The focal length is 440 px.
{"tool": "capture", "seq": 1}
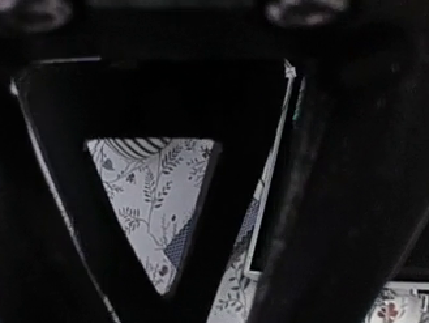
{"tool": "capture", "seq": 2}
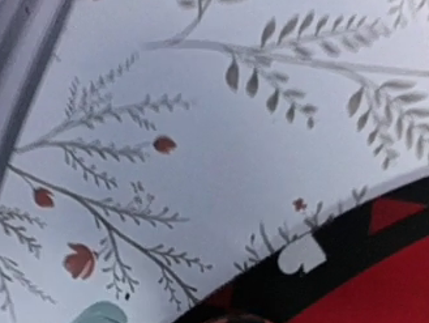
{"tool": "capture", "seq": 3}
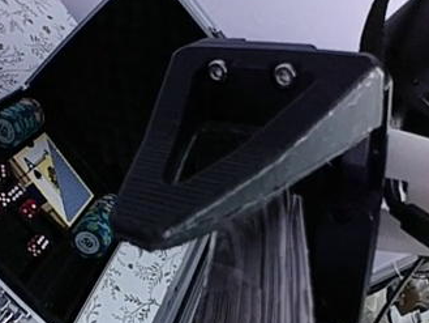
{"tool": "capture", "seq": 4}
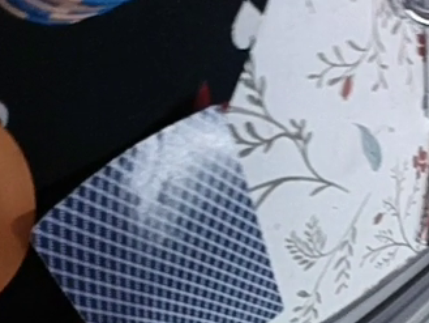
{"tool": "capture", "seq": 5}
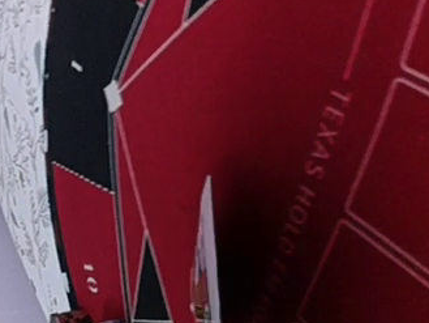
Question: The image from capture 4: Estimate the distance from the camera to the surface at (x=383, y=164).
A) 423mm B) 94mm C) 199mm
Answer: C

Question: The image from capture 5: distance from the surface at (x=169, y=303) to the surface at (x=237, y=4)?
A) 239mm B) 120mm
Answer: B

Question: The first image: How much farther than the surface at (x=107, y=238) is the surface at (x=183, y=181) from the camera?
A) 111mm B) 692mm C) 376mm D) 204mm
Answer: C

